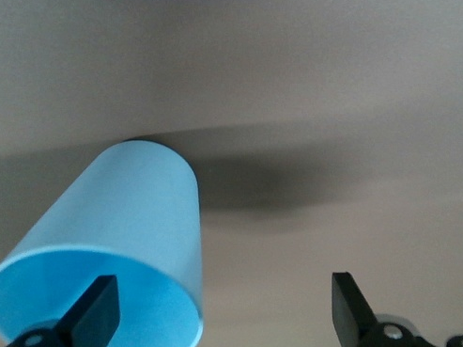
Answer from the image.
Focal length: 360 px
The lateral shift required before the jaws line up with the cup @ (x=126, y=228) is 3 cm to the left.
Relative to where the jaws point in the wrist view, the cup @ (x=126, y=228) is 3 cm up.
